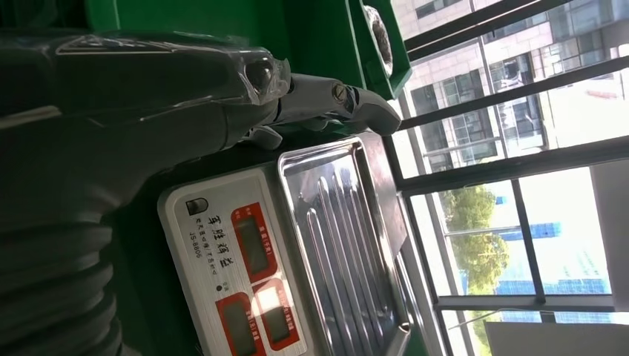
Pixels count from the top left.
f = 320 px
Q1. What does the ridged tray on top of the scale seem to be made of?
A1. Shiny metal, likely stainless steel

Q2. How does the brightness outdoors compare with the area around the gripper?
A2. Bright outside, dark near the gripper

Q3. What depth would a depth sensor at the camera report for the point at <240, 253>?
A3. Depth: 28.5 cm.

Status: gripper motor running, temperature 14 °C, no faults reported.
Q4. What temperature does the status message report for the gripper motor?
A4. 14 °C

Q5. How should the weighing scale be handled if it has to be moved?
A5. Lift it from its base with steady support and avoid pressing on the weighing tray.

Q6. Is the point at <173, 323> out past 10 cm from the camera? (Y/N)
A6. Y

